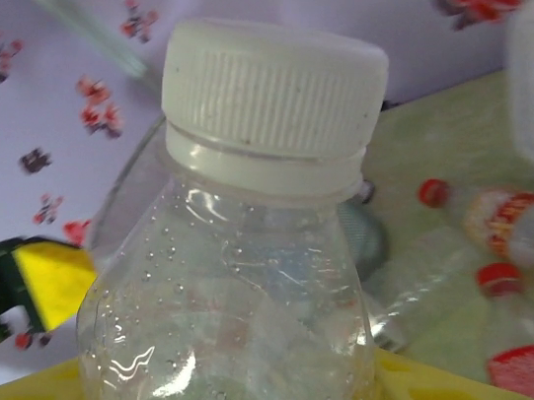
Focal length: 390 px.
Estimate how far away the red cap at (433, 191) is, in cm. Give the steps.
Real size ≈ 2.9 cm
Opposite edges: (430, 205), (436, 180)
Size in the image = √((436 - 430)² + (205 - 180)²) = 26 px
Depth = focal length · real size / size in the image = 390 · 2.9 / 26 = 43.5 cm
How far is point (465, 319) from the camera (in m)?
0.353
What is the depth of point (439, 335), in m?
0.364
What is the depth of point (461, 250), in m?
0.345
